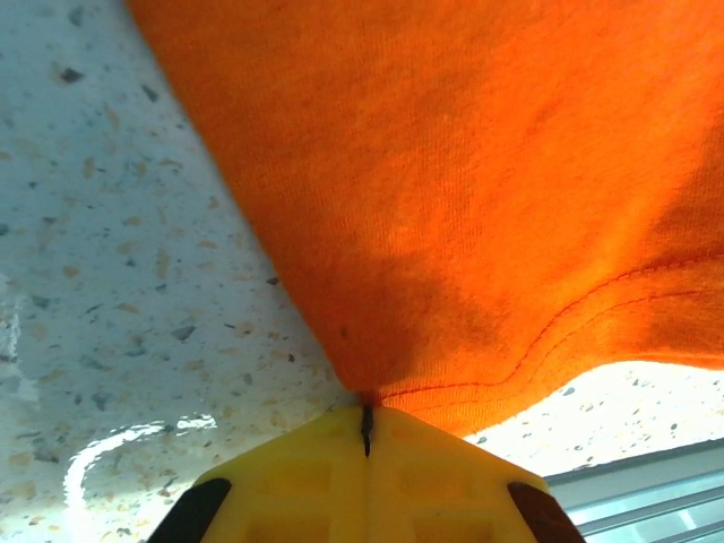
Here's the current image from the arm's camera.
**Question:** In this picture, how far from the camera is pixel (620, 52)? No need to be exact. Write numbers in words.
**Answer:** seventy-two millimetres

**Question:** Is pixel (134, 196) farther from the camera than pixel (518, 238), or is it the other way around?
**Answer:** pixel (518, 238)

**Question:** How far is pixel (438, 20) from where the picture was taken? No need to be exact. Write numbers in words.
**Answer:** sixty-two millimetres

